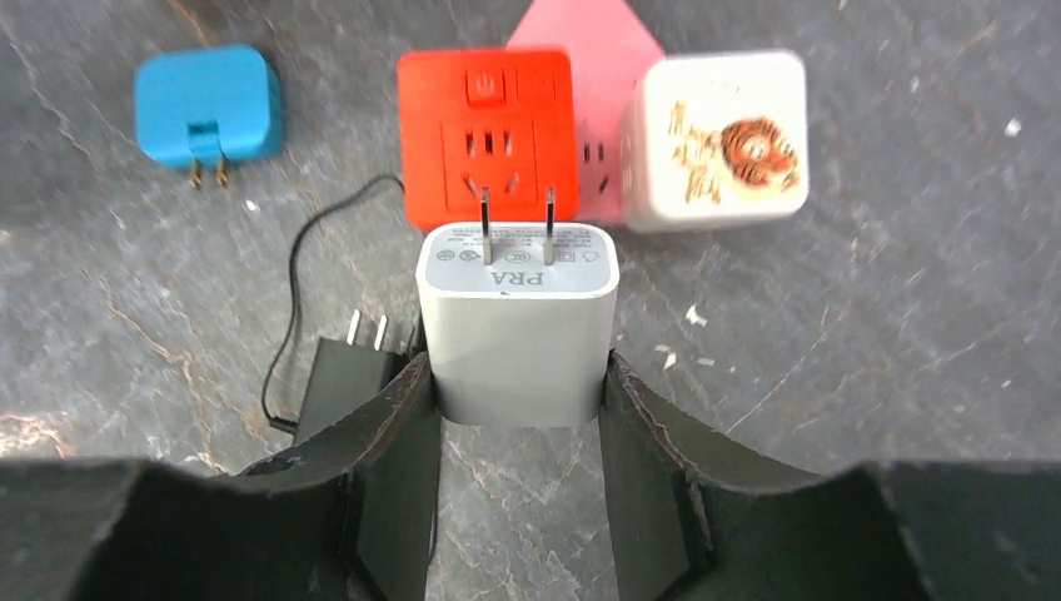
Q1. If this camera image were flipped horizontally once, which side of the white charger plug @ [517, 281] would the white tiger-print cube socket be on: left or right?
A1. left

Q2. To tow the white tiger-print cube socket over to the white charger plug, which way should the robot drag it, left or right?
A2. left

Q3. If a depth map placed the white tiger-print cube socket at the distance where the white charger plug really is, would the mapped distance for the white tiger-print cube socket be too low or too high?
A3. too low

Q4. Measuring distance in pixels from the image's bottom edge, which of the pink triangular power strip or the white charger plug is closer?
A4. the white charger plug

Q5. Suppose someone insists the white tiger-print cube socket is not farther from the camera than the white charger plug. Are they right or wrong?
A5. wrong

